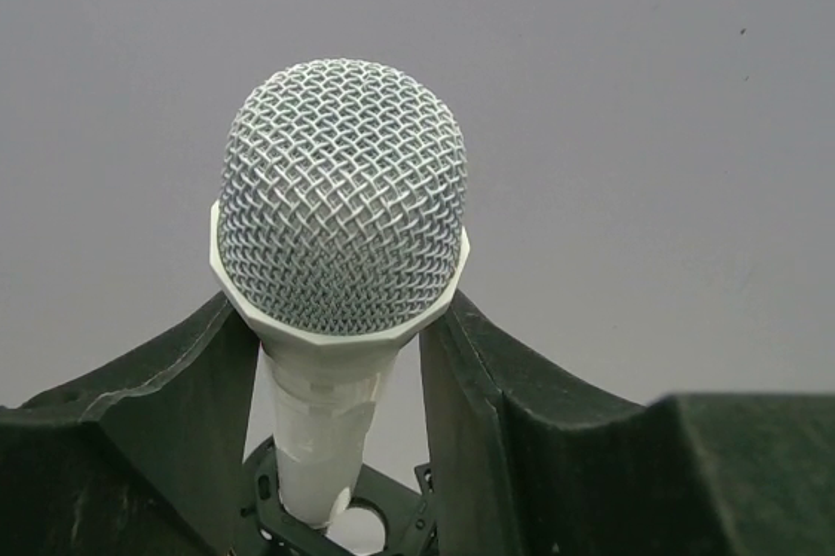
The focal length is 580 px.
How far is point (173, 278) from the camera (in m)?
0.38
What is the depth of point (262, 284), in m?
0.10
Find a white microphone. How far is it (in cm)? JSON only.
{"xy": [342, 246], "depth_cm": 8.9}
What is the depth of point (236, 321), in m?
0.12
